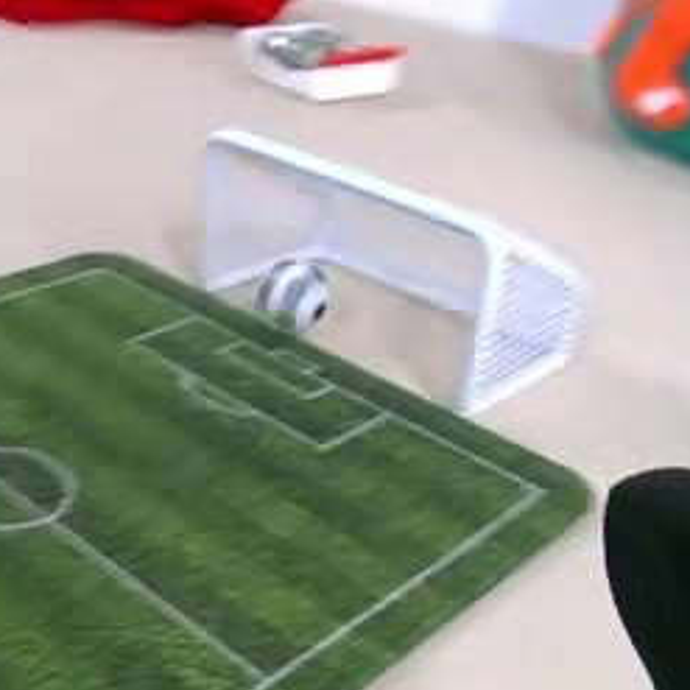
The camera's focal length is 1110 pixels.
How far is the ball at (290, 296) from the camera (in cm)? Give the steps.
Real size ≈ 2.4 cm
Endpoints: (258, 296), (328, 296)
Size in pixels = 328 - 258 = 70 px
Depth = focal length * real size / size in pixels = 1110 * 2.4 / 70 = 38.1 cm
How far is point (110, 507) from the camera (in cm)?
27.0
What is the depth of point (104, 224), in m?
0.436
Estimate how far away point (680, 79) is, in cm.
54.4
